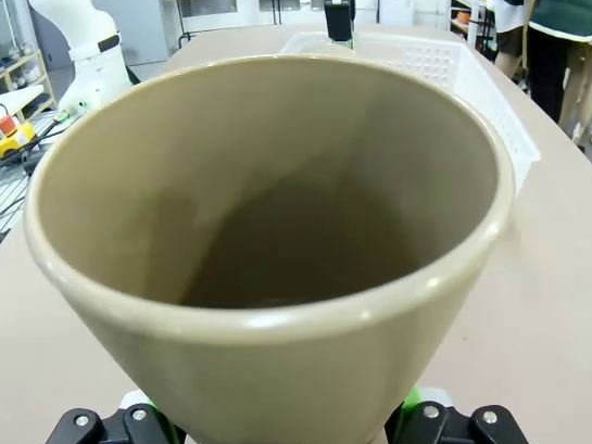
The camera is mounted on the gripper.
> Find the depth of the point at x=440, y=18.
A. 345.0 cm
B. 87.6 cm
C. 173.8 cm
A.
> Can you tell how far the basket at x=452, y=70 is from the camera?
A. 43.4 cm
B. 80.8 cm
A.
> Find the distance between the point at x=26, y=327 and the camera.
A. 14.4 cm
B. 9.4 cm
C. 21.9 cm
C.
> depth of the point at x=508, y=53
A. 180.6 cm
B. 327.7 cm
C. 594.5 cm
A.
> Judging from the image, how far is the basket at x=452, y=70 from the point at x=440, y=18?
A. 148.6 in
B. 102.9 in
A.
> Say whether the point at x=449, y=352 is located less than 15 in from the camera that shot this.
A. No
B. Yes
B.
